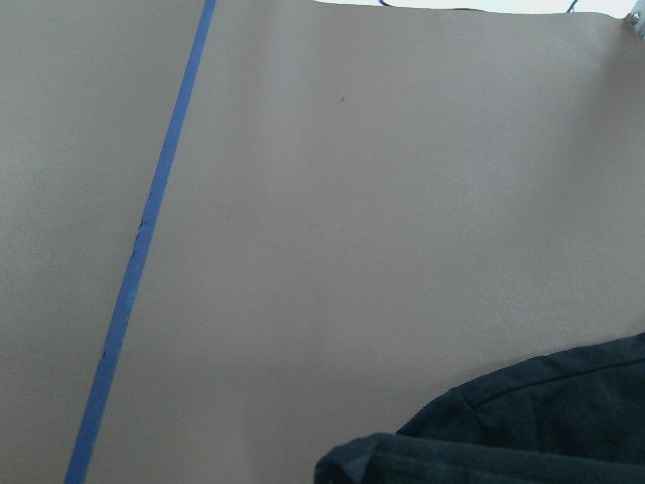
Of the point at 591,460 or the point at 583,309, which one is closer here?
the point at 591,460

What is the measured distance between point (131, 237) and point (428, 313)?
190 mm

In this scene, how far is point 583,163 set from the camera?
0.334 m

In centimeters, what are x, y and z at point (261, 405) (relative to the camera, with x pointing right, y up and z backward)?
(-3.3, -8.6, -25.0)

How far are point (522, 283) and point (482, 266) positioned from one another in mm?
26

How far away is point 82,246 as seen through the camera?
29.3 centimetres

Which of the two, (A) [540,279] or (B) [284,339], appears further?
(A) [540,279]

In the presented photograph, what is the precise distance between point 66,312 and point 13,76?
214mm

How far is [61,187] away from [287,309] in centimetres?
17.7

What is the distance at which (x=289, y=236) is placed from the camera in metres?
0.300

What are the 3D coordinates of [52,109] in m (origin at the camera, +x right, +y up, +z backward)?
(-0.201, 0.101, -0.348)

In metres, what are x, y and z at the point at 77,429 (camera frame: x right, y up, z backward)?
(-0.128, -0.096, -0.243)

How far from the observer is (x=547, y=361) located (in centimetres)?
25.8

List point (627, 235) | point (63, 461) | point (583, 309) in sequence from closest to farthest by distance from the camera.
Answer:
point (63, 461), point (583, 309), point (627, 235)

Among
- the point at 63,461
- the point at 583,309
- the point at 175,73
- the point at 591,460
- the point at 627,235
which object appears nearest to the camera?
the point at 591,460

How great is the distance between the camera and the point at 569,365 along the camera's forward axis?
0.846 ft

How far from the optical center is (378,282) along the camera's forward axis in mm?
285

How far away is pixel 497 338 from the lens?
0.888ft

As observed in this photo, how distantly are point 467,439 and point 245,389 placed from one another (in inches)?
4.63

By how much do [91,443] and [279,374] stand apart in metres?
0.101

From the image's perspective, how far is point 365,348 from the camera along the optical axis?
266mm

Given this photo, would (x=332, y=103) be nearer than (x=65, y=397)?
No

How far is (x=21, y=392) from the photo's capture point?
0.251m
